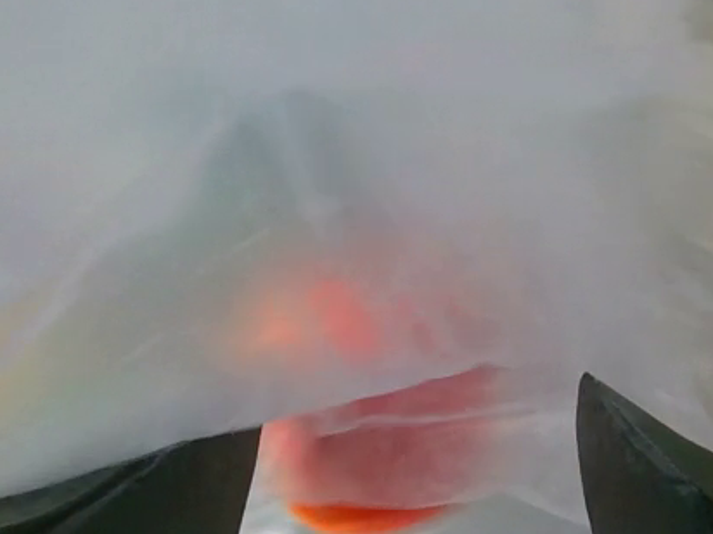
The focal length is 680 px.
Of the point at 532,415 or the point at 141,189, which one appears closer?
the point at 532,415

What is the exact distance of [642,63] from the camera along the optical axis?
0.773 ft

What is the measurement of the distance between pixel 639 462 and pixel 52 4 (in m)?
0.264

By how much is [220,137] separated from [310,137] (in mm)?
33

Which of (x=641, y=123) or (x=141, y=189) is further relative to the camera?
(x=141, y=189)

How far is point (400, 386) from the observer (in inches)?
9.37

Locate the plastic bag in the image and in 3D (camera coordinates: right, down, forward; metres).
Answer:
(305, 109), at (-0.018, -0.056, 0.253)

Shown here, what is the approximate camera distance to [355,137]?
25.0 cm

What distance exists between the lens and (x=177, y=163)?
259 mm

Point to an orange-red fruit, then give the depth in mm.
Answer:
(372, 472), 234 mm

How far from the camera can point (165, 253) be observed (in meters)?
0.257

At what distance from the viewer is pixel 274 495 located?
0.792ft

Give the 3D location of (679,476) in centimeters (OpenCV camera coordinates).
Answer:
(4.4, 2.8, 8.6)

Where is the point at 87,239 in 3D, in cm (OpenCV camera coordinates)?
(-9.7, -1.0, 26.2)

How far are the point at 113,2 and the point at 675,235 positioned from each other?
22.1cm

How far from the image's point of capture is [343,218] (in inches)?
9.79

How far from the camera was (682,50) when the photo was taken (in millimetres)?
233

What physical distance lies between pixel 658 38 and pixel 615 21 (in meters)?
0.017
